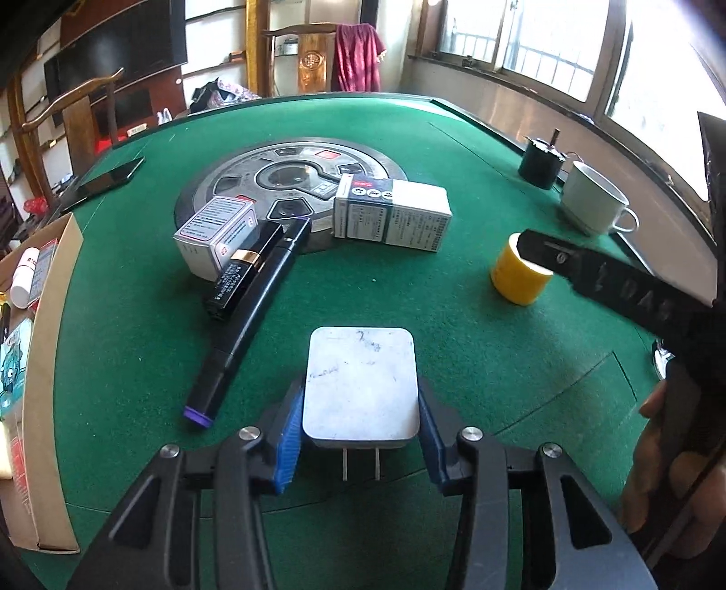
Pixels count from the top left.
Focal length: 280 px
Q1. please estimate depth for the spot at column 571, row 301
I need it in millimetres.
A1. It's about 176 mm away.

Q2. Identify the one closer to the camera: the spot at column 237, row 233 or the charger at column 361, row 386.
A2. The charger at column 361, row 386 is nearer the lens.

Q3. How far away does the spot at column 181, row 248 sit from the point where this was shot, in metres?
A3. 0.140 m or so.

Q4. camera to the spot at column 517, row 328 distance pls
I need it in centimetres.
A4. It's roughly 15.6 cm from the lens.

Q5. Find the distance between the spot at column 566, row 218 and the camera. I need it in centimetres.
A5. It's about 25.8 cm away.

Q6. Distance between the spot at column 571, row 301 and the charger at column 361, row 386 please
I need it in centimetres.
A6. approx 18.6 cm

